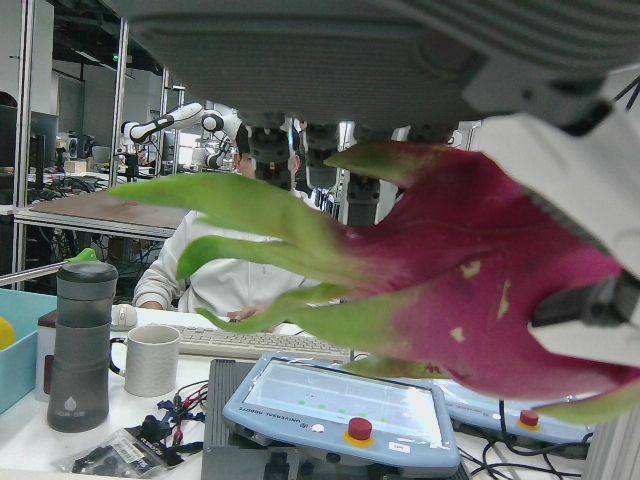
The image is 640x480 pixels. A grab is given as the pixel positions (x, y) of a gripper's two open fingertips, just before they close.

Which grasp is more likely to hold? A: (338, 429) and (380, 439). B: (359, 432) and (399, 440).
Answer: A

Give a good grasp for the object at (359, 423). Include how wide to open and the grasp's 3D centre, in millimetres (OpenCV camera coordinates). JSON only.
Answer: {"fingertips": [[339, 429], [378, 438]], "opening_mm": 49, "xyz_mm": [46, 240, 564]}

